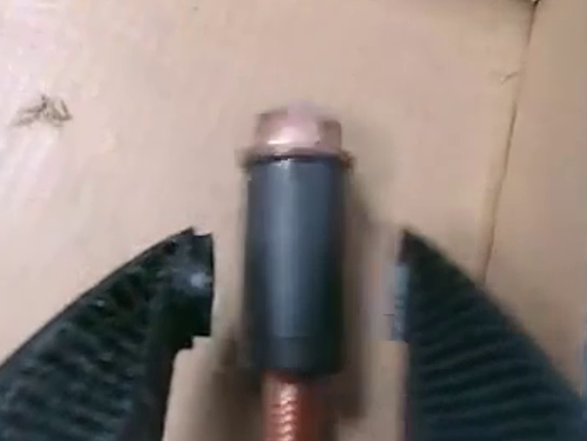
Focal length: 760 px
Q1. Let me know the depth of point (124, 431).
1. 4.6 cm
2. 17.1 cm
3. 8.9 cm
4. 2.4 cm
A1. 3

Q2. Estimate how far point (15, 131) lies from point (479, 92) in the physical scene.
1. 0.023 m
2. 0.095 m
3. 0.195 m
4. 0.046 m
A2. 2

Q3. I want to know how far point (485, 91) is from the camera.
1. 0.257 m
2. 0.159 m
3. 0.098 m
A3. 2

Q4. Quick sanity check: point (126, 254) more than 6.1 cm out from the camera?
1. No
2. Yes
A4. 2

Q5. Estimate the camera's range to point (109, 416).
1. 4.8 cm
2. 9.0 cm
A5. 2

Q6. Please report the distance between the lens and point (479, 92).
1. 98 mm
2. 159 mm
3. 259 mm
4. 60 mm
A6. 2

